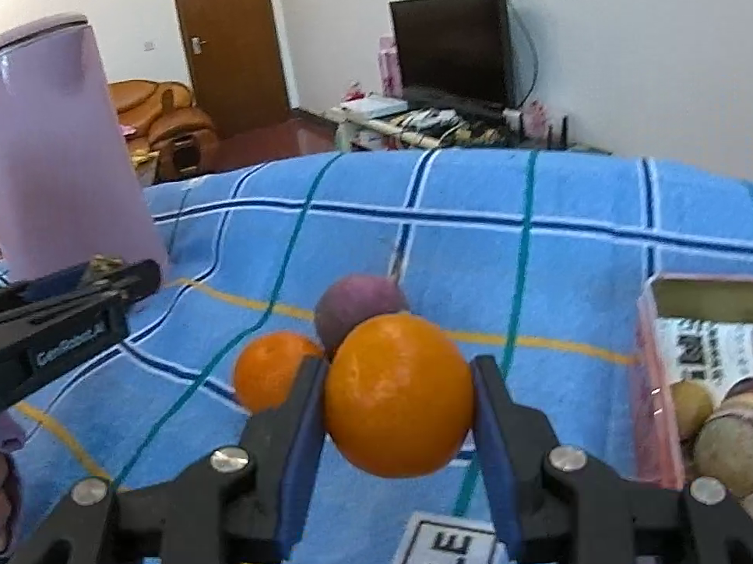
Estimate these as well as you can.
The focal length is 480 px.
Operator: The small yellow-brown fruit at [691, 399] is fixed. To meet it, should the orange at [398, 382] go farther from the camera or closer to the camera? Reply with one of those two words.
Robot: farther
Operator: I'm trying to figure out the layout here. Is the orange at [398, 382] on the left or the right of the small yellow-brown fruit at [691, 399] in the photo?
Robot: left
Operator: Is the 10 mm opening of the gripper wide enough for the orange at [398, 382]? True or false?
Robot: false
